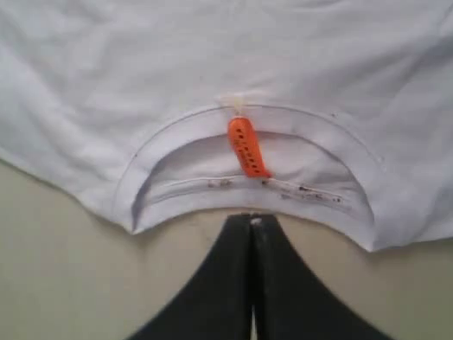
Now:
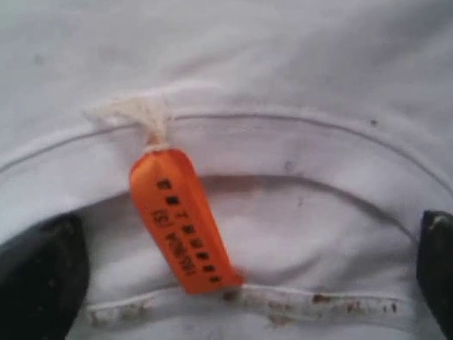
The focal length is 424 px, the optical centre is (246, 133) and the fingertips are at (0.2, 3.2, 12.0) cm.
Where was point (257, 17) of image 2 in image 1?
[287, 65]
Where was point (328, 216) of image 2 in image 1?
[310, 154]
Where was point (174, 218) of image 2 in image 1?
[241, 143]
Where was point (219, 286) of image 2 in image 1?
[258, 175]
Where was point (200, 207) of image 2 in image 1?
[253, 142]
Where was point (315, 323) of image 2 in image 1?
[300, 200]
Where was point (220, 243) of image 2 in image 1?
[260, 157]
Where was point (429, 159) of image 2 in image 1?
[357, 135]
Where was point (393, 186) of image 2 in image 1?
[340, 145]
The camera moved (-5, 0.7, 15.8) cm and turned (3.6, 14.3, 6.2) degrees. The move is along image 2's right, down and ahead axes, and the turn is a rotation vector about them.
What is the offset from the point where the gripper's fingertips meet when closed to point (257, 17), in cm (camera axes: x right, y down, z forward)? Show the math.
Match in image 1: (287, 65)
Lens distortion: small
Without the rotation = (287, 65) rotated by (-3.6, -14.3, -6.2) degrees = (175, 93)
Disparity in x = 175 − 257 = -82 px
Pixels from centre = 175 − 246 = -71 px
Depth = (focal length × move right − pixels from centre × move ahead) ÷ disparity = (424 × (-5) − (-71) × 15.8) ÷ (-82) = (-2120 − (-1121.8)) ÷ (-82) = -998.2 ÷ (-82) = 12.2 cm
Right of the camera = (x − centre x) × depth ÷ focal length = (257 − 246) × 12.2 ÷ 424 = 0.3 cm
Down from the camera = (y − centre y) × depth ÷ focal length = (17 − 133) × 12.2 ÷ 424 = -3.3 cm
From the fingertips = (right, down, depth) − fingertips = (0.3, -3.3, 12.2) − (0.2, 3.2, 12.0) = (0.1, -6.5, 0.2) cm
Would the fingertips close on that exact spot? no
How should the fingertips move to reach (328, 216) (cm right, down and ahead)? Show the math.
Match in image 1: (310, 154)
Lens distortion: small
Without the rotation = (310, 154) rotated by (-3.6, -14.3, -6.2) degrees = (207, 179)
Disparity in x = 207 − 328 = -121 px
Pixels from centre = 207 − 246 = -39 px
Depth = (focal length × move right − pixels from centre × move ahead) ÷ disparity = (424 × (-5) − (-39) × 15.8) ÷ (-121) = (-2120 − (-616.2)) ÷ (-121) = -1503.8 ÷ (-121) = 12.4 cm
Right of the camera = (x − centre x) × depth ÷ focal length = (328 − 246) × 12.4 ÷ 424 = 2.4 cm
Down from the camera = (y − centre y) × depth ÷ focal length = (216 − 133) × 12.4 ÷ 424 = 2.4 cm
From the fingertips = (right, down, depth) − fingertips = (2.4, 2.4, 12.4) − (0.2, 3.2, 12.0) = (2.2, -0.8, 0.4) cm
Would the fingertips close on that exact spot? maybe
